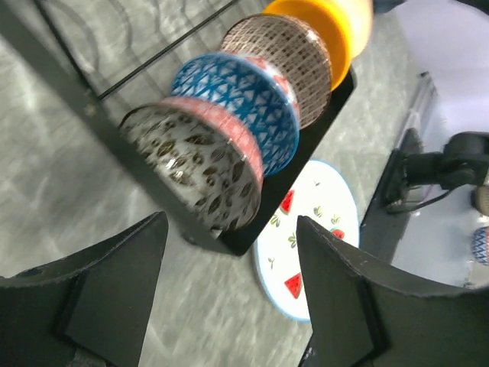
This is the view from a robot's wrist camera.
(1) closer to the fingers: the small glazed bowl seen at 280,40 or the grey leaf-patterned bowl seen at 195,160
(1) the grey leaf-patterned bowl (2) the small glazed bowl
Solution: (1) the grey leaf-patterned bowl
(2) how much further does the gripper need to advance to be level with the blue bowl seen at 223,79
(1) 17 cm (2) 37 cm (3) 81 cm
Solution: (1) 17 cm
(3) is it lined up with the blue bowl seen at 223,79 within 5 cm or not
(1) No (2) Yes
Solution: (2) Yes
